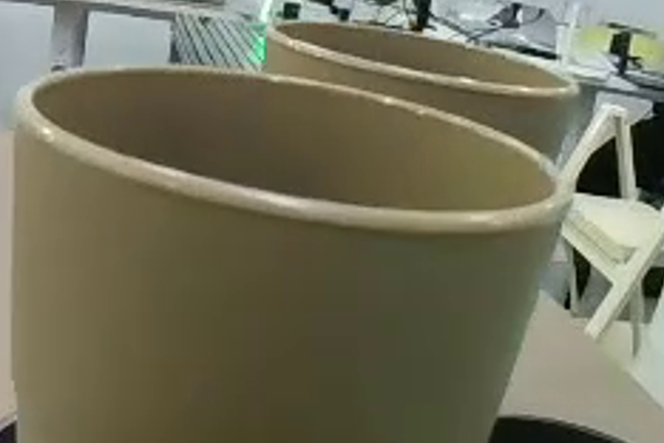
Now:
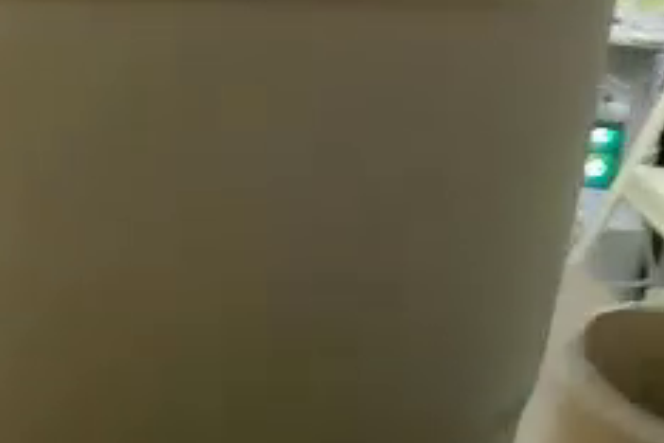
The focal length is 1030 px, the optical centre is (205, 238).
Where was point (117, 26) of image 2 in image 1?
moved
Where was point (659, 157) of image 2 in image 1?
[589, 185]
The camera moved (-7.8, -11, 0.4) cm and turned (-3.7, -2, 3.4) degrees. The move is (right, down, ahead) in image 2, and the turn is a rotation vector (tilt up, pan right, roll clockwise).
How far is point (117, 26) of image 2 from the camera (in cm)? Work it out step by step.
Same point in image 1: it moved, so can't triangulate
Depth by eye ≈ 5.8 cm
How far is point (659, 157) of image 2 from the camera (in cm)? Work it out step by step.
Same point in image 1: (589, 185)
Lens distortion: too large to triangulate
Depth by eye ≈ 186.6 cm
